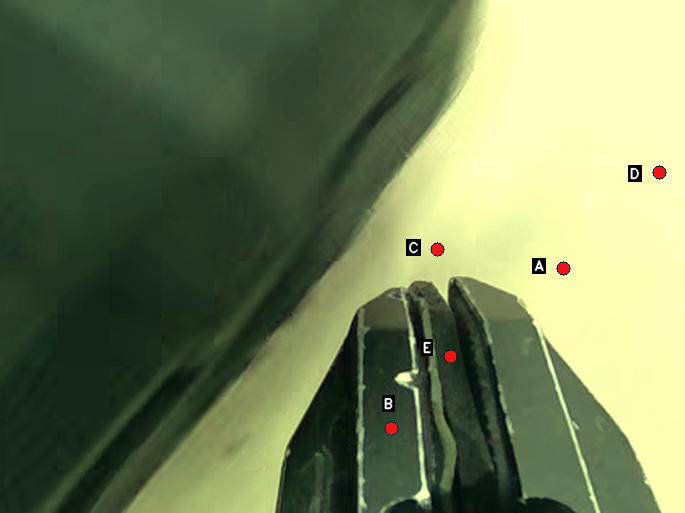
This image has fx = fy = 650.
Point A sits 129mm from the camera.
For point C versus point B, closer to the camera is point B.
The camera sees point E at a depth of 73mm.
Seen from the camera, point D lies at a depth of 137mm.
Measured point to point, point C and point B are 68mm apart.
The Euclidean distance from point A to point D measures 33mm.
